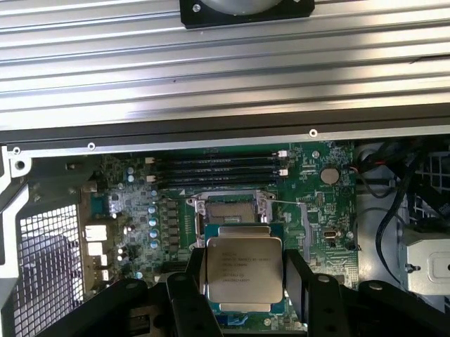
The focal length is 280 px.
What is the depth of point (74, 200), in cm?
29.0
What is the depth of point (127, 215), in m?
0.334
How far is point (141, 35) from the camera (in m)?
0.351
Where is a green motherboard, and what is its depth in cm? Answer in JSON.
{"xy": [305, 182], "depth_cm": 32.0}
